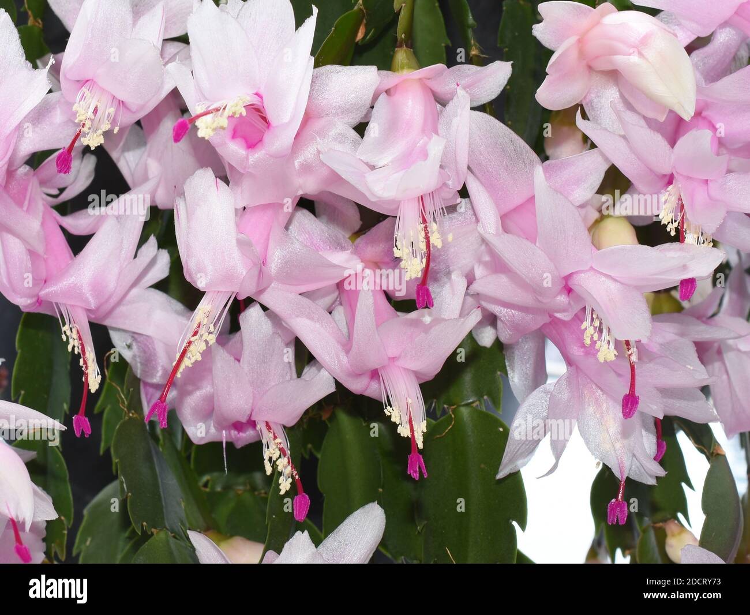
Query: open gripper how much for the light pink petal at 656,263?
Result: 0.4 in
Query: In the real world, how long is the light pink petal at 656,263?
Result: 1.2 in
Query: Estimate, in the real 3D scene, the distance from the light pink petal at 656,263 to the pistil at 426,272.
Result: 2.2 in
